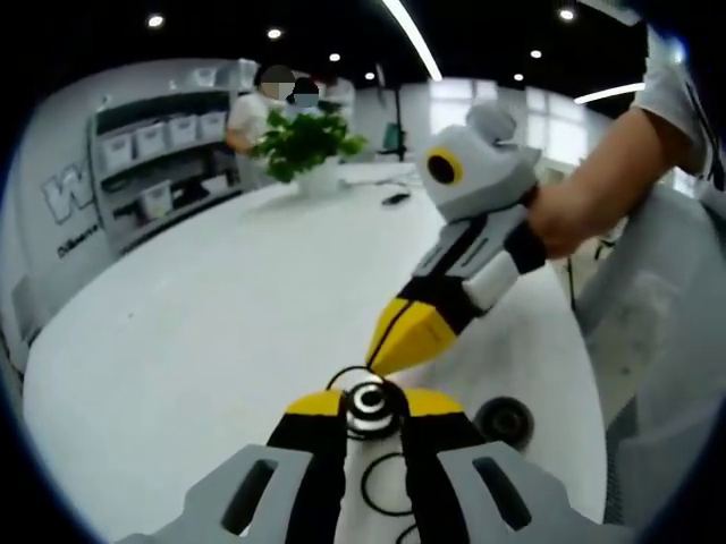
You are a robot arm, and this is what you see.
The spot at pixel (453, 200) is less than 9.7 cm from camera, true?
nope

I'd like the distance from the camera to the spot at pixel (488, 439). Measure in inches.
Close to 4.0 in.

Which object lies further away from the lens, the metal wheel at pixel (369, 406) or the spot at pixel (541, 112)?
It's the spot at pixel (541, 112).

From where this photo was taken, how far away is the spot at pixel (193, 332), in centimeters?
Looks like 21.9 cm.

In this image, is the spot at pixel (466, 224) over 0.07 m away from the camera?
yep

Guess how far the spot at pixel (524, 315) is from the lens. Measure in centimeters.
21.0 cm or so.

